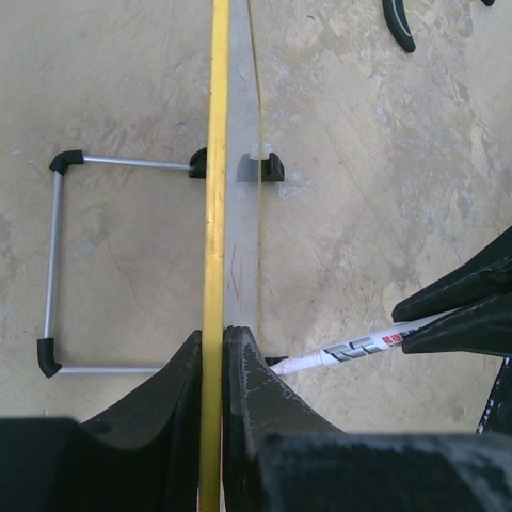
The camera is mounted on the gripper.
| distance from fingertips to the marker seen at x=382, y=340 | 0.100 meters. |
